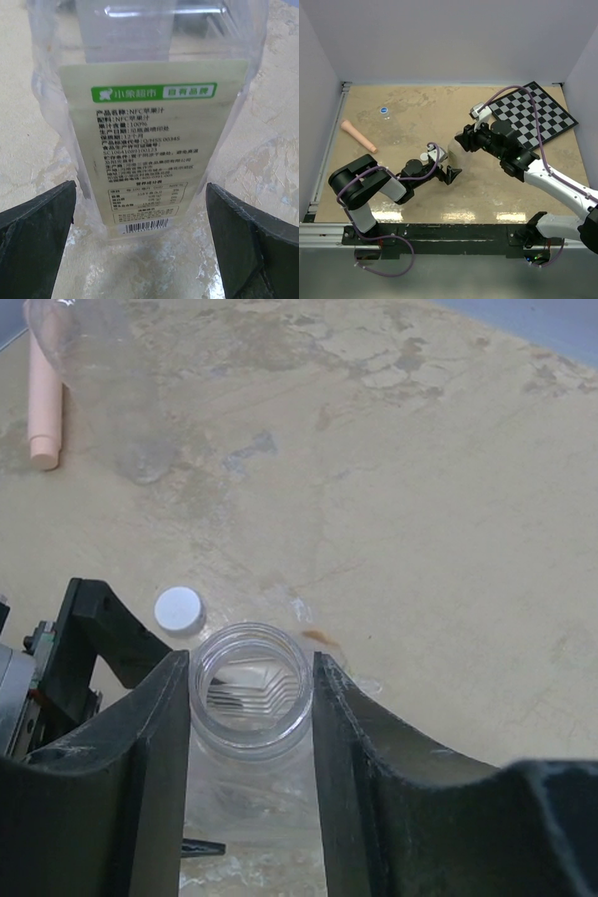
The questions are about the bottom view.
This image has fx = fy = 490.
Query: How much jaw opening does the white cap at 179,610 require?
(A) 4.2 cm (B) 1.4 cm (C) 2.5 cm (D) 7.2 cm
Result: A
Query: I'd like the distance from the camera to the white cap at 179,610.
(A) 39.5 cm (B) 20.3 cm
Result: A
